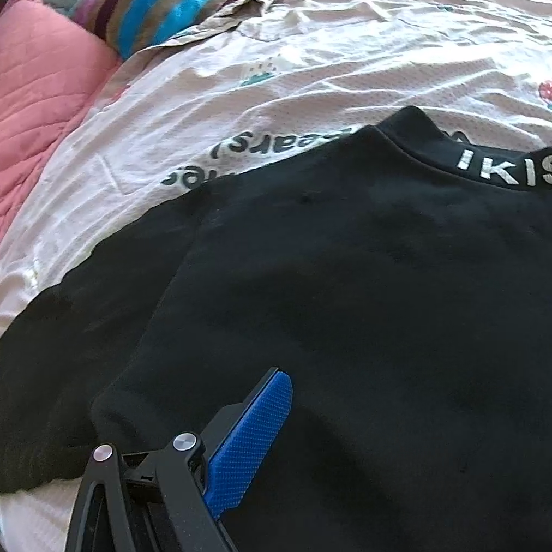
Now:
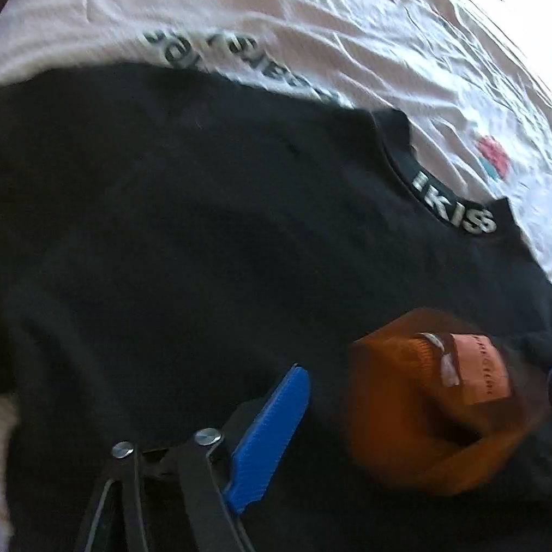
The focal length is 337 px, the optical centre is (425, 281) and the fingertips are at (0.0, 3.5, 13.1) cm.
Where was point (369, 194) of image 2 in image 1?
[403, 200]
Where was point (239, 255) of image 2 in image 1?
[272, 311]
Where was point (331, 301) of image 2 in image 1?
[382, 324]
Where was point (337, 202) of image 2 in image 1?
[367, 224]
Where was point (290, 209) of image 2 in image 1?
[315, 252]
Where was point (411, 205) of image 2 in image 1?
[462, 189]
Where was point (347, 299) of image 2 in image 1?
[401, 315]
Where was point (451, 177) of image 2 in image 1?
[516, 138]
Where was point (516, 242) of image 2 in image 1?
out of view
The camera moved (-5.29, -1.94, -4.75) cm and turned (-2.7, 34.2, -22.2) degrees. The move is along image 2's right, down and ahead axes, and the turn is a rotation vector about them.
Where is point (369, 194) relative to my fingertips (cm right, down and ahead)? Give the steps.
Match in image 1: (403, 200)
Lens distortion: small
With the camera's turn undone = (403, 200) rotated by (2.7, -34.2, 22.2) degrees = (217, 115)
Parallax in x = 217 - 369 = -152 px
Pixels from centre = 217 - 425 = -208 px
Depth = (focal length · move right - pixels from centre · move ahead) / parallax = (337 · (-5.29) - (-208) · (-4.75)) / (-152) = (-1782.73 - 988) / (-152) = -2770.73 / (-152) = 18.2 cm
Right of the camera ≈ -3.2 cm
Down from the camera ≈ -4.9 cm
From the fingertips = (right, down, depth) - fingertips = (-3.2, -4.9, 18.2) - (0.0, 3.5, 13.1) = (-3.2, -8.4, 5.1) cm
Between the fingers? no
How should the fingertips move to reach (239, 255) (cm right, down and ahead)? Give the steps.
Match in image 1: (272, 311)
Lens distortion: significant, but it mostly cancels in the depth
With the camera's turn undone = (272, 311) rotated by (2.7, -34.2, 22.2) degrees = (-117, 147)
Parallax in x = -117 - 239 = -356 px
Pixels from centre = -117 - 425 = -542 px
Depth = (focal length · move right - pixels from centre · move ahead) / parallax = (337 · (-5.29) - (-542) · (-4.75)) / (-356) = (-1782.73 - 2574.5) / (-356) = -4357.23 / (-356) = 12.2 cm
Right of the camera ≈ -7.6 cm
Down from the camera ≈ -1.1 cm
From the fingertips = (right, down, depth) - fingertips = (-7.6, -1.1, 12.2) - (0.0, 3.5, 13.1) = (-7.6, -4.6, -0.9) cm
Between the fingers? no
